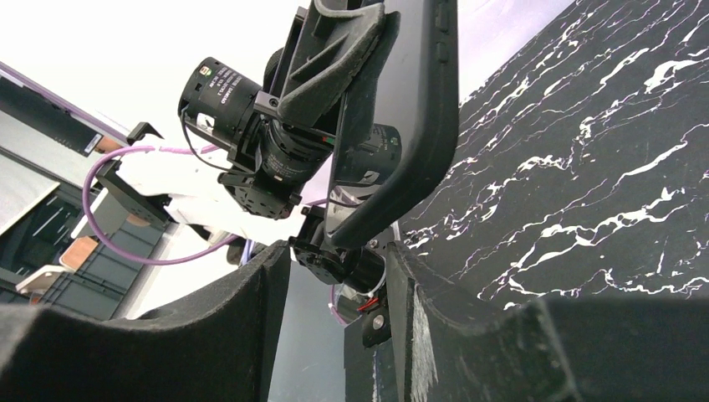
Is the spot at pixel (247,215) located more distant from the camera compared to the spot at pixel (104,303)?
nope
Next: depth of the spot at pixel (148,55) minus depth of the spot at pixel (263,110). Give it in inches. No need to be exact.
16
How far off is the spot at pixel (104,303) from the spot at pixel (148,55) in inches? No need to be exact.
80
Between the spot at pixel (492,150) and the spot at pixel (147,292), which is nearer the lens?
spot at pixel (492,150)
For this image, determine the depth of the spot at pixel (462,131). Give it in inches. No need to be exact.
23
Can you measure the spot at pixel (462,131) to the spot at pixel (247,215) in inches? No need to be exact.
14
